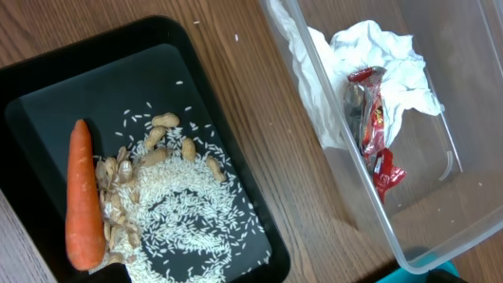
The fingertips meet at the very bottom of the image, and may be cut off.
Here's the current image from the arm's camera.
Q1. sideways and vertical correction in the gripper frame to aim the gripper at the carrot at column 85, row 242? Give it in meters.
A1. left 0.169, down 0.102

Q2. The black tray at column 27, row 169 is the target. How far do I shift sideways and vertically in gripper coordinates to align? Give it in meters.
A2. left 0.228, down 0.047

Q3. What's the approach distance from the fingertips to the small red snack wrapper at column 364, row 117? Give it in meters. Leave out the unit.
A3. 0.219

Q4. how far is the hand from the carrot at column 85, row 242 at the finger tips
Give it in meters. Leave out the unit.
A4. 0.244

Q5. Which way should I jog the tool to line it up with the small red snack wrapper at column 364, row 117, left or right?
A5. right

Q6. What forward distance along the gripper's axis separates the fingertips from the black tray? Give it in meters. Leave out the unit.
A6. 0.178

